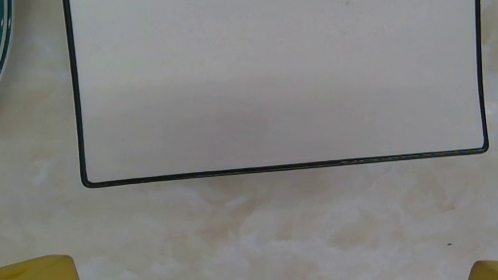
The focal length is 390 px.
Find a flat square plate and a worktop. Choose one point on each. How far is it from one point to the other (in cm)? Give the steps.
Flat square plate: pixel (276, 34), depth ≈ 20.5 cm
Worktop: pixel (355, 241), depth ≈ 25.4 cm
Offset in the image plane ≈ 13.3 cm
Depth offset = 25.4 − 20.5 = 4.9 cm
Total distance = √(offset in the image plane² + depth offset²) = √(13.3² + 4.9²) = 14.2 cm
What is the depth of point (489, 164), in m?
0.252
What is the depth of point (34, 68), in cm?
22.3
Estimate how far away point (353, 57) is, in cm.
22.1
